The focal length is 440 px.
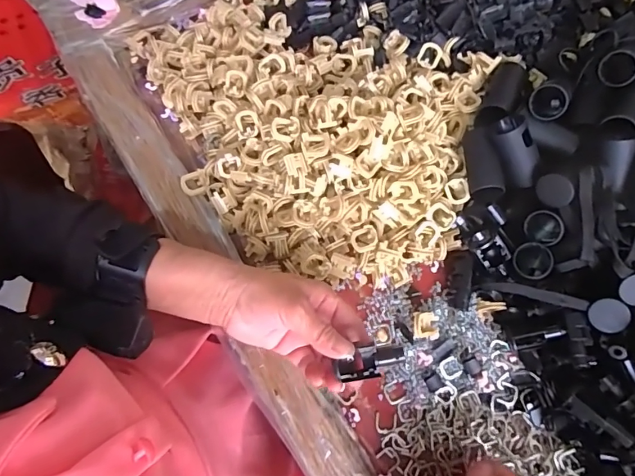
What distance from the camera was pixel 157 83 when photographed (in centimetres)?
45.9

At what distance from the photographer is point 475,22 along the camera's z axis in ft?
1.412

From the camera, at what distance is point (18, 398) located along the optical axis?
0.719 ft

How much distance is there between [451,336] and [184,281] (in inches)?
9.58

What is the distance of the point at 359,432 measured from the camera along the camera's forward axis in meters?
0.403

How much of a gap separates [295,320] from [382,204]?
140mm

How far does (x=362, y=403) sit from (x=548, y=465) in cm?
16.3

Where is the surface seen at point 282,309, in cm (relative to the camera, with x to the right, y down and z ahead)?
(-2.5, 5.0, 31.9)

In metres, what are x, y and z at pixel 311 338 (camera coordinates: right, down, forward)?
(-0.004, 0.072, 0.324)

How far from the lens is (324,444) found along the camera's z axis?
38.8cm

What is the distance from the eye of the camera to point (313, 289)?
0.348 meters

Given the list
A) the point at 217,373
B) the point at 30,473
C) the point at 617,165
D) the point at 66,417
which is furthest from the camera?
the point at 217,373

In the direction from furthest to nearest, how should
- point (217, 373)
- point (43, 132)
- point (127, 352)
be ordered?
point (43, 132) → point (217, 373) → point (127, 352)

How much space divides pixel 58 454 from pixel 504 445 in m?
0.347

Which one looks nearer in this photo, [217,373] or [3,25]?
[217,373]

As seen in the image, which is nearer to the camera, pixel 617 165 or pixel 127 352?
pixel 127 352

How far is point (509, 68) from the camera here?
0.412 meters

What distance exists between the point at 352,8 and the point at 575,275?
0.344 m

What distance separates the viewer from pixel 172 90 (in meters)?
0.445

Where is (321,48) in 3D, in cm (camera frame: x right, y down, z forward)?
(0.5, -19.9, 45.4)

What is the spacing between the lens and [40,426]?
0.218 metres

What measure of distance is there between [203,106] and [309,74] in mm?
112

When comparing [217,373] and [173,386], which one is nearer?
[173,386]
